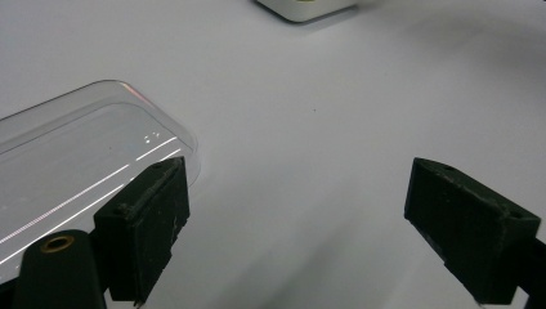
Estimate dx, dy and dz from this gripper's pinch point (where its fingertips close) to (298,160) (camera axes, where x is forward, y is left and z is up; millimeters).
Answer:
(80, -8, 4)

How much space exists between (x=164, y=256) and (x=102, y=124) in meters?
0.151

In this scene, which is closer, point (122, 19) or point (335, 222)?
point (335, 222)

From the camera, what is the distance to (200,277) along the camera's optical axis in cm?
14.1

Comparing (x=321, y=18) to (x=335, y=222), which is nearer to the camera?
(x=335, y=222)

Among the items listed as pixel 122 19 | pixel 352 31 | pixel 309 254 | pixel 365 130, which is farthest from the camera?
pixel 352 31

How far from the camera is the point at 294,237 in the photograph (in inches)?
6.26

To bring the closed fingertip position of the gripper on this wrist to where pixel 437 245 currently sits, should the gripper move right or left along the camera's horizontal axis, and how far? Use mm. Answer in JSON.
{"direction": "right", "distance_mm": 41}

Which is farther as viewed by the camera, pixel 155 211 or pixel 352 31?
pixel 352 31

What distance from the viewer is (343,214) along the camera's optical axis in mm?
172

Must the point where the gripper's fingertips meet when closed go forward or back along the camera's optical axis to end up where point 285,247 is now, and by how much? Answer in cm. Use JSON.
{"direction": "forward", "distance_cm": 4.1}

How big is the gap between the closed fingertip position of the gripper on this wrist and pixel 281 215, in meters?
0.060

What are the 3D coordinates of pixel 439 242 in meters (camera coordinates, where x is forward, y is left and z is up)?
(0.085, -0.051, -0.027)

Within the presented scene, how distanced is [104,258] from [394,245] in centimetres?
15.0

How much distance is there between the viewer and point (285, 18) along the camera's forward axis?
31.8 centimetres

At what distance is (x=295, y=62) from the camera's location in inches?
10.46

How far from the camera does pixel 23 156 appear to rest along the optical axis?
0.170 metres

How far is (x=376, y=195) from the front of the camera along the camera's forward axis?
183mm

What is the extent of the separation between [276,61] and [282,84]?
1.36 inches

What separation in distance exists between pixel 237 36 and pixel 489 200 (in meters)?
0.265

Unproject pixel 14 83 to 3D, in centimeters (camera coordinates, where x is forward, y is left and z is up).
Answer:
(20.9, 19.5, 5.4)

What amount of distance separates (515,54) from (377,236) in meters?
0.323

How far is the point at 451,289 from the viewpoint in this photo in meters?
0.151

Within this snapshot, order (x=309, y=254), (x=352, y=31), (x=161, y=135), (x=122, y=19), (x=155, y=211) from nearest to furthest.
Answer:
(x=155, y=211)
(x=309, y=254)
(x=161, y=135)
(x=122, y=19)
(x=352, y=31)

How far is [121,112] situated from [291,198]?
0.136m

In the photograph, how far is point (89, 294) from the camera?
0.049m

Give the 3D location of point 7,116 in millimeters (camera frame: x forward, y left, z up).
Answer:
(189, 181, 26)
